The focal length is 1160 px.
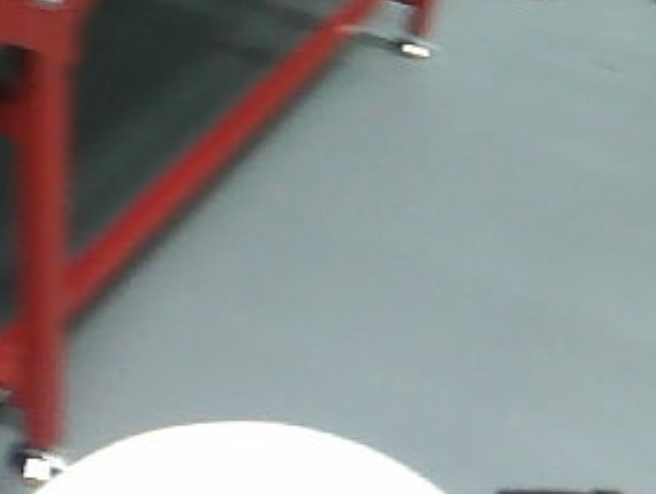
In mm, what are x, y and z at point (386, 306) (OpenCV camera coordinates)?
(90, 93, 1818)

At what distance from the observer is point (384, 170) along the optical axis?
82.50 inches

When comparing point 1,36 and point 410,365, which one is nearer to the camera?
point 1,36

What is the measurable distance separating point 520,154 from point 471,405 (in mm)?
665

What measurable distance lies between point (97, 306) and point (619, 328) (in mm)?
804

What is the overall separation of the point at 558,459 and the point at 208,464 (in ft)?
5.09

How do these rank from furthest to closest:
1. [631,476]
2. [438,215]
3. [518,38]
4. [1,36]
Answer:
[518,38]
[438,215]
[631,476]
[1,36]

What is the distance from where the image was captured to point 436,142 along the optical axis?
218.4 centimetres

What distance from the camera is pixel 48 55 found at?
1.06m

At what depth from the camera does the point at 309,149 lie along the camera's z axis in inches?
83.22

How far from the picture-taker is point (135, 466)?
0.446 feet

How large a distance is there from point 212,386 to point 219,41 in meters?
0.94

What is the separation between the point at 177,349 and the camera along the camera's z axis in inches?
66.15

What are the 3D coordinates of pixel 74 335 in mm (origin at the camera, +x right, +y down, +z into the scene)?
(-366, 128, 1662)

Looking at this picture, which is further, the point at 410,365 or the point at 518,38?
the point at 518,38

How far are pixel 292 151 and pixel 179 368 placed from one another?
58.3 cm

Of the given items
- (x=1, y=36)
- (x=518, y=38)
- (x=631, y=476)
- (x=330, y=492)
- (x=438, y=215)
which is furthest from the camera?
(x=518, y=38)

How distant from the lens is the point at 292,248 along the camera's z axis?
1.89m

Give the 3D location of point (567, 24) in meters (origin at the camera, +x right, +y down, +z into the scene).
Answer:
(0.516, -0.483, 2.609)

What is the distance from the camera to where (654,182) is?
2182 mm

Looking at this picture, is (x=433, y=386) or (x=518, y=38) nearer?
(x=433, y=386)

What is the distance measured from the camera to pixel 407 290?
1.85m

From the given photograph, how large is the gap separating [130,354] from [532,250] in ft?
2.34
